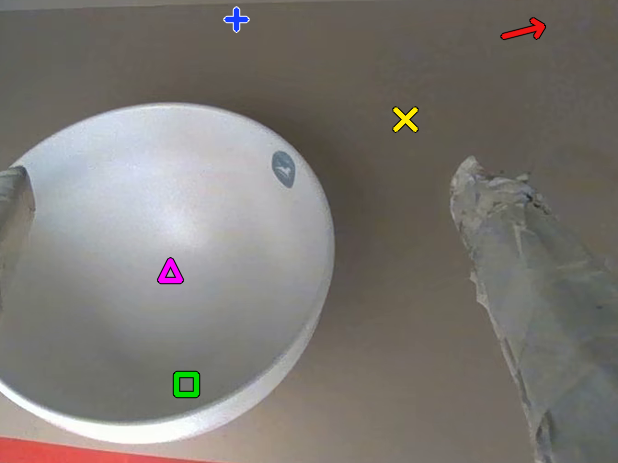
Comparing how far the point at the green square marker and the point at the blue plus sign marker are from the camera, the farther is the point at the blue plus sign marker.
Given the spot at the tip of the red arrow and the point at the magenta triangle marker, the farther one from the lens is the spot at the tip of the red arrow.
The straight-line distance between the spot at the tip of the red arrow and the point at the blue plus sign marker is 16.0 centimeters.
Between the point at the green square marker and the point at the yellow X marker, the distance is 16.4 centimeters.
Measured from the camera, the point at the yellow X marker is 29.2 centimeters away.
